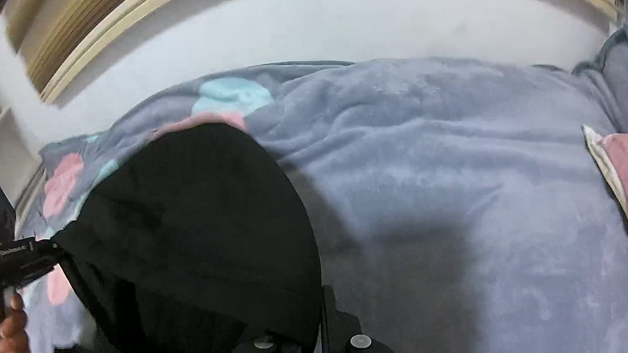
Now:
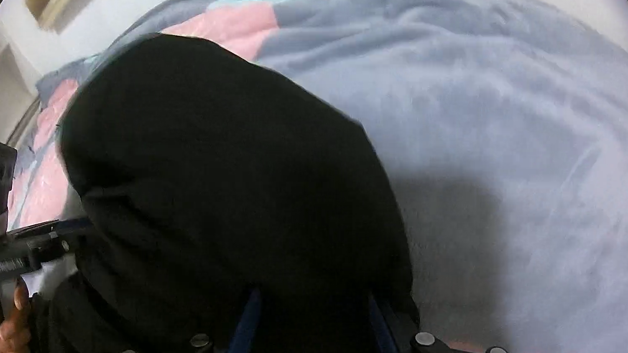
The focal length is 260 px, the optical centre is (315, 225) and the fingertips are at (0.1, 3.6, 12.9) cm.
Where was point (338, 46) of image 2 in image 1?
[290, 159]
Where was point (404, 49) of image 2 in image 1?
[331, 160]
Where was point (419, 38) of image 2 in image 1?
[346, 143]
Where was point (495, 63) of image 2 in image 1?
[400, 154]
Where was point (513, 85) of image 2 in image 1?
[414, 167]
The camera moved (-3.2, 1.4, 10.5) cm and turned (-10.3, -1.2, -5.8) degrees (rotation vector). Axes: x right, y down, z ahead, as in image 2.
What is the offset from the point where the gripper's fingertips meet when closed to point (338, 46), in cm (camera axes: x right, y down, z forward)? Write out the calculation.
Same point in image 1: (290, 159)
Lens distortion: too large to triangulate
Depth: about 17.2 cm
Right of the camera: about 1.8 cm
Down from the camera: about -14.5 cm
Offset = (right, down, depth) - fingertips = (1.8, -14.5, 17.2) - (0.1, 3.6, 12.9) = (1.7, -18.1, 4.3) cm
Is that point where the fingertips would close? no
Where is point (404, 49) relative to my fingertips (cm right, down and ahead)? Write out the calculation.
Same point in image 1: (331, 160)
Lens distortion: too large to triangulate
Depth: about 15.4 cm
Right of the camera: about 6.7 cm
Down from the camera: about -13.2 cm
Offset = (right, down, depth) - fingertips = (6.7, -13.2, 15.4) - (0.1, 3.6, 12.9) = (6.6, -16.8, 2.5) cm
Is that point where the fingertips would close? no
